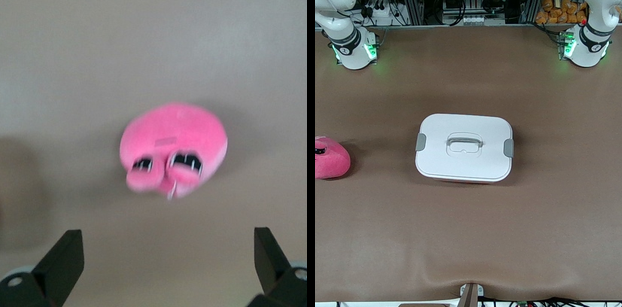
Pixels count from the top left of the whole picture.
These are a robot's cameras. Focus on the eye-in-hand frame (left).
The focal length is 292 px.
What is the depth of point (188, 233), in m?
0.628
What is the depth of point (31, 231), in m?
0.636
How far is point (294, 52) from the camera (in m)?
0.564
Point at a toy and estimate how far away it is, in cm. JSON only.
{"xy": [173, 144], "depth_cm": 45.4}
